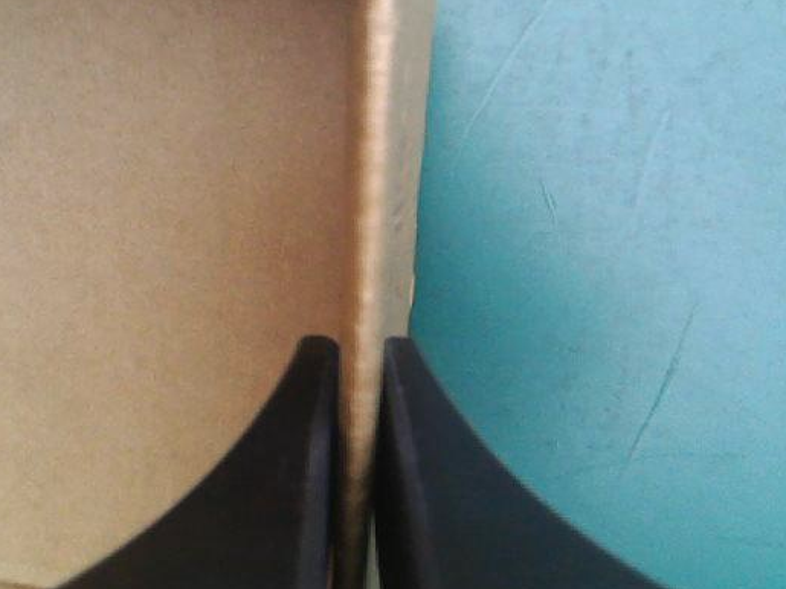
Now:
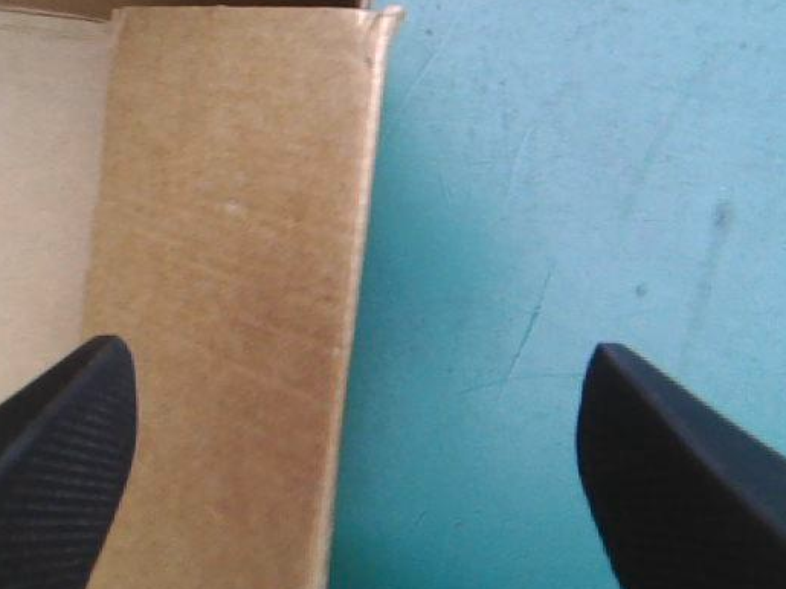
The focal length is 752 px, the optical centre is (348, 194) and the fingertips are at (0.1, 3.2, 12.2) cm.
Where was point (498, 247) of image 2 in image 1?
[620, 277]
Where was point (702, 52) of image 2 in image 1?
out of view
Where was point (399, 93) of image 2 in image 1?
[489, 70]
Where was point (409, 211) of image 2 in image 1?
[499, 227]
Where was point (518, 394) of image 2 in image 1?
[645, 480]
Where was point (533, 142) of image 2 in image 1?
[670, 133]
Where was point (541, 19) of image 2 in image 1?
out of view
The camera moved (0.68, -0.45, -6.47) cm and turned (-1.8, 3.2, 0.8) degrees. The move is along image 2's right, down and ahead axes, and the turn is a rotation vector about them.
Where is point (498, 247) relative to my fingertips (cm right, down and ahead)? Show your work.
Same point in image 1: (620, 277)
Lens distortion: small
Without the rotation = (620, 277) rotated by (1.8, -3.2, -0.8) degrees = (574, 248)
Shift in x = 574 - 498 = 76 px
Pixels from centre = 574 - 348 = 226 px
Depth = (focal length · move right - pixels from centre · move ahead) / shift = (752 · 0.68 - 226 · (-6.47)) / 76 = (511.36 - (-1462.22)) / 76 = 1973.58 / 76 = 26.0 cm
Right of the camera = (x - centre x) · depth / focal length = (498 - 348) · 26.0 / 752 = 5.2 cm
Down from the camera = (y - centre y) · depth / focal length = (247 - 194) · 26.0 / 752 = 1.8 cm
From the fingertips = (right, down, depth) - fingertips = (5.2, 1.8, 26.0) - (0.1, 3.2, 12.2) = (5.1, -1.4, 13.8) cm
Is that point where the fingertips would close? no
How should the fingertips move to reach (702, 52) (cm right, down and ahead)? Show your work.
Same point in image 1: out of view, so can't triangulate
Estimated depth ≈ 25.7 cm
Right of the camera = (x - centre x) · depth / focal length = (702 - 348) · 25.7 / 752 = 12.1 cm
Down from the camera = (y - centre y) · depth / focal length = (52 - 194) · 25.7 / 752 = -4.9 cm
From the fingertips = (right, down, depth) - fingertips = (12.1, -4.9, 25.7) - (0.1, 3.2, 12.2) = (12.0, -8.1, 13.5) cm
Is that point where the fingertips would close? no
